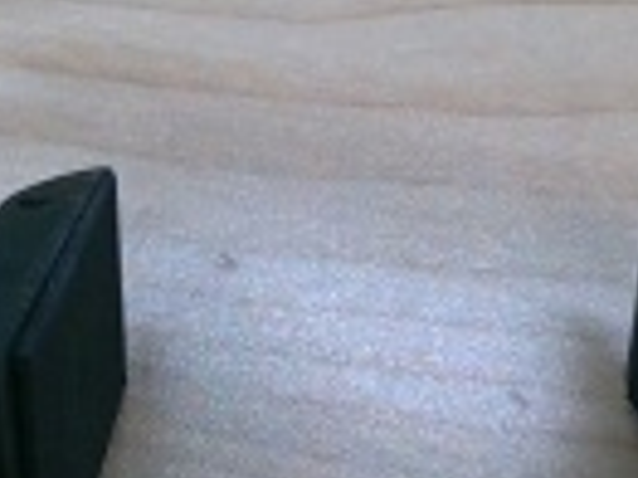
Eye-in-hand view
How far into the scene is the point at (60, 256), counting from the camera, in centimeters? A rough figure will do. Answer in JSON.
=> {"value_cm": 8}
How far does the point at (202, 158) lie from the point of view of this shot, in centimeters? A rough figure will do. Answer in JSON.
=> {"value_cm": 12}
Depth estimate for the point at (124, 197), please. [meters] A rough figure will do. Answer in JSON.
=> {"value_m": 0.11}
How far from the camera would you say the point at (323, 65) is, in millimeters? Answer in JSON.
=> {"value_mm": 124}
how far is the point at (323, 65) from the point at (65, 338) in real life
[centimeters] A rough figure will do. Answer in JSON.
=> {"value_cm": 6}
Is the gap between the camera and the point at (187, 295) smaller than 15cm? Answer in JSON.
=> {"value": true}
